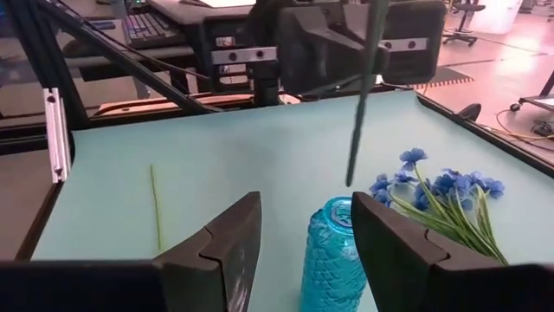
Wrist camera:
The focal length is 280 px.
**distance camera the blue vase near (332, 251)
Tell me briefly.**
It's 187 mm away.

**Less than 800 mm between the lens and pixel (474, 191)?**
yes

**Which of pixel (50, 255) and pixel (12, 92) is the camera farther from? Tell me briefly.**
Pixel (12, 92) is the farther one.

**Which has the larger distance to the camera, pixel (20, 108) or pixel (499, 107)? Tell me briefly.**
It's pixel (499, 107).

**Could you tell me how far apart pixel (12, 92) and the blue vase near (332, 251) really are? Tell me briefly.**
About 3362 mm.

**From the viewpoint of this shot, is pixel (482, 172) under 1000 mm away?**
yes

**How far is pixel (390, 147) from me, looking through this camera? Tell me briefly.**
The depth is 515 mm.

